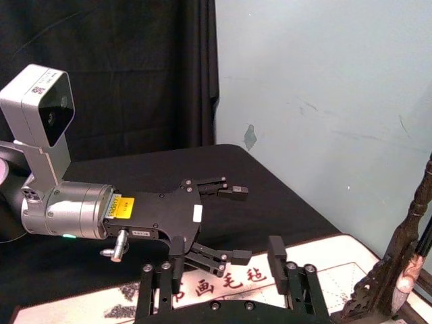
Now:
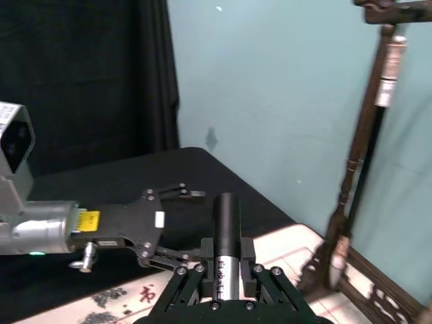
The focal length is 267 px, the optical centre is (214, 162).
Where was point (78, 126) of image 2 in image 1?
[117, 116]
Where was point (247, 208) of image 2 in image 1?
[286, 212]
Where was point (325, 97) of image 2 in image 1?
[392, 92]
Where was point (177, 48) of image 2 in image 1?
[220, 42]
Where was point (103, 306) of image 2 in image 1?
[130, 299]
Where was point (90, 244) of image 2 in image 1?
[122, 232]
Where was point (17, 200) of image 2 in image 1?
[53, 177]
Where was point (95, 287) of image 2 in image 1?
[124, 279]
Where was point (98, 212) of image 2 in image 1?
[132, 199]
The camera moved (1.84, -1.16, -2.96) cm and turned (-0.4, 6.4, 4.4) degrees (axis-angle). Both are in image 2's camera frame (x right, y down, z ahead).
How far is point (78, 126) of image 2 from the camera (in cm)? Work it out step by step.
Match in image 1: (117, 116)
Lens distortion: small
Without the rotation = (117, 116) rotated by (0.4, -6.4, -4.4) degrees = (78, 121)
Disparity in y = 121 - 126 = -5 px, too small to triangulate
Depth by eye ≈ 83.4 cm
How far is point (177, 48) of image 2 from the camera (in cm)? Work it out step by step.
Match in image 1: (220, 42)
Lens distortion: small
Without the rotation = (220, 42) rotated by (0.4, -6.4, -4.4) degrees = (181, 40)
Disparity in y = 40 - 48 = -8 px, too small to triangulate
Depth by eye ≈ 78.8 cm
